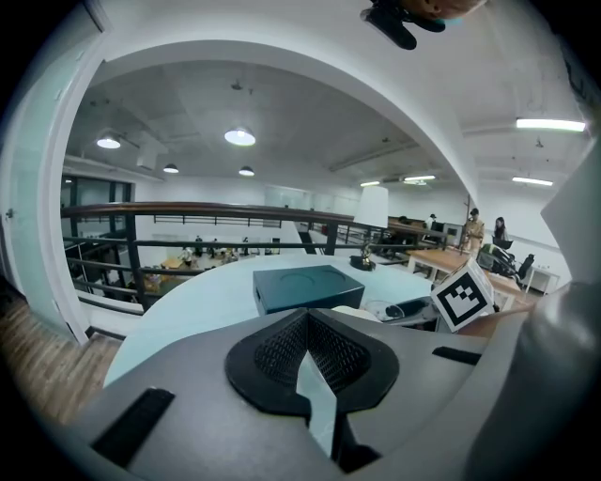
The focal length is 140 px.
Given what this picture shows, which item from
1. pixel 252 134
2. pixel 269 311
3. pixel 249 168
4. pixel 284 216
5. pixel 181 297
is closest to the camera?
pixel 269 311

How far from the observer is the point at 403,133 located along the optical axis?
2660 mm

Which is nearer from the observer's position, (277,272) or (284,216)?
(277,272)

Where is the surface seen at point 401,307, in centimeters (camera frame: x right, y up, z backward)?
(20.4, -14.2, -24.9)

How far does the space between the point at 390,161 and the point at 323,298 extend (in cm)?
567.7

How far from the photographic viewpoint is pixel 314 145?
414.1 centimetres

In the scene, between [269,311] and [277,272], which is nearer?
[269,311]

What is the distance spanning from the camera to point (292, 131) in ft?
11.348

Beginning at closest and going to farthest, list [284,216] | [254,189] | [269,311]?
[269,311] < [284,216] < [254,189]

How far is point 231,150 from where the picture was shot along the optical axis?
4229mm

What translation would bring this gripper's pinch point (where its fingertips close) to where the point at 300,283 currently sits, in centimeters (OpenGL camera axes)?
(-1.7, -4.2, -19.5)

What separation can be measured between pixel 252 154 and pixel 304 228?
3.796 metres

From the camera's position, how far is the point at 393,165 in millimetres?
4394

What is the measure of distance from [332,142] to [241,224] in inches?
175.01

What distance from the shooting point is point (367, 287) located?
460 millimetres

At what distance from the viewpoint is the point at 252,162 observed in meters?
4.731

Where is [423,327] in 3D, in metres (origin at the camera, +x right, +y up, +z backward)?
(0.177, -0.130, -0.154)

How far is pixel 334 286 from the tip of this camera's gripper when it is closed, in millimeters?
216

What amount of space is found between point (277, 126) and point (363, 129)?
226.0 centimetres

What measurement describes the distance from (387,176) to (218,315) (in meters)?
6.822

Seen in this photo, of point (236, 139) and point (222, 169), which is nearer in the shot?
point (236, 139)

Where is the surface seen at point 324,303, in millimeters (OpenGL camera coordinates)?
(40, -125, -263)

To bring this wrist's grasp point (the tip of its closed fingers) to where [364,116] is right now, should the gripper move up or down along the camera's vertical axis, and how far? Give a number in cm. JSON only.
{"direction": "up", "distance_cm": 283.3}

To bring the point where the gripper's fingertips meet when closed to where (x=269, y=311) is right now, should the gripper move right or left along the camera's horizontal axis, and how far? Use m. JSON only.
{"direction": "left", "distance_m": 0.064}

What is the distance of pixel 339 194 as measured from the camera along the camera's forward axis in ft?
20.880

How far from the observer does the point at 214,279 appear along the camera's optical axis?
1.241 feet

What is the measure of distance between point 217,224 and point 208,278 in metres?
5.733
